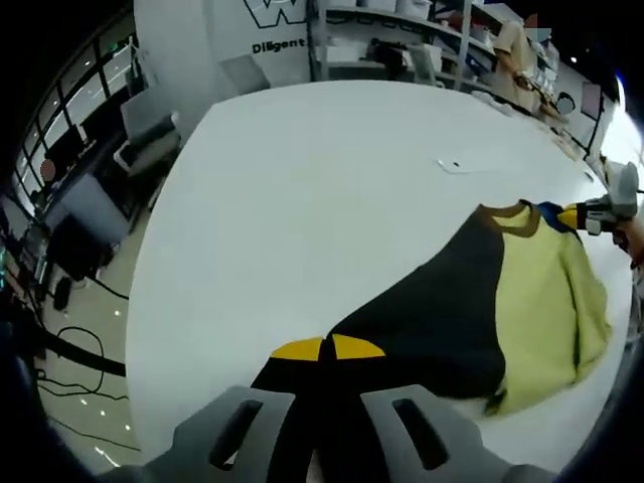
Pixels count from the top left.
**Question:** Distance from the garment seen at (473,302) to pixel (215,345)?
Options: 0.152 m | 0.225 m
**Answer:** 0.225 m

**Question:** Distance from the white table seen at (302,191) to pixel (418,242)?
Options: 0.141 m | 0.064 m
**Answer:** 0.141 m

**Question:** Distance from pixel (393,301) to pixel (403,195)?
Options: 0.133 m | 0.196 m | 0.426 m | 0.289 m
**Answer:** 0.133 m

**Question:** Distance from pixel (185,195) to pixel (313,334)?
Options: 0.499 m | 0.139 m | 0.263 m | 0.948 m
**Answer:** 0.263 m

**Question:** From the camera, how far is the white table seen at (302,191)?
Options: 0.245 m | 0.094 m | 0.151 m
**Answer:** 0.245 m

